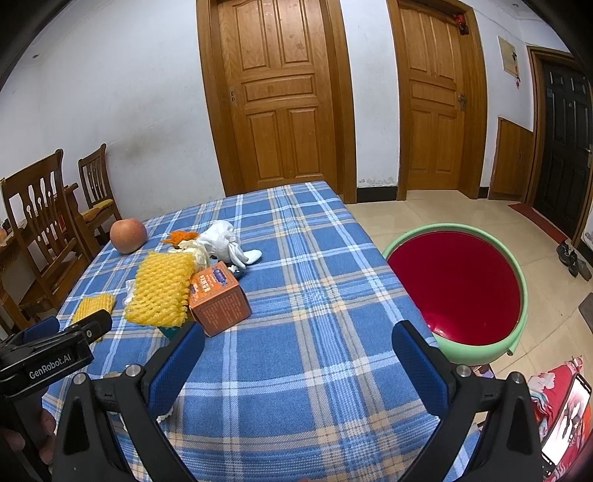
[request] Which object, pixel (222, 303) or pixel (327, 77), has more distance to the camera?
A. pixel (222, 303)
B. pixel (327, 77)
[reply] B
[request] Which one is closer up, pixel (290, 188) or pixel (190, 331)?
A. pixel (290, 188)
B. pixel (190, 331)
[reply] B
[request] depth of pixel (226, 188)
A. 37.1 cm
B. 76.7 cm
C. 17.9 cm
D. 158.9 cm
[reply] D
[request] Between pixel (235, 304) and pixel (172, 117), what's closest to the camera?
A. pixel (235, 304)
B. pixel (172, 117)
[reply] A
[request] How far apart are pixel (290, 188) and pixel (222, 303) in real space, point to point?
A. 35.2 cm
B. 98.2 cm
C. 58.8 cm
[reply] A
